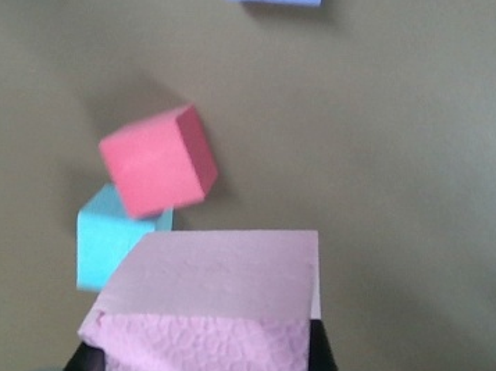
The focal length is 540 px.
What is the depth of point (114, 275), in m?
0.154
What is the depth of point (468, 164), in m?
0.410
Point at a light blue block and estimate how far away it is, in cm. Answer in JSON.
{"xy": [107, 235], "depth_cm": 39.6}
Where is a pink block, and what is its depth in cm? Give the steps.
Pixel: (160, 160)
Edge pixels: (113, 180), (209, 148)
Size in the image = √((209 − 113)² + (180 − 148)²) = 101 px
Actual size ≈ 7.6 cm
Distance from the camera = focal length × actual size / size in the image = 540 × 7.6 / 101 = 40.6 cm
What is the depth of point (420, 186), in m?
0.420
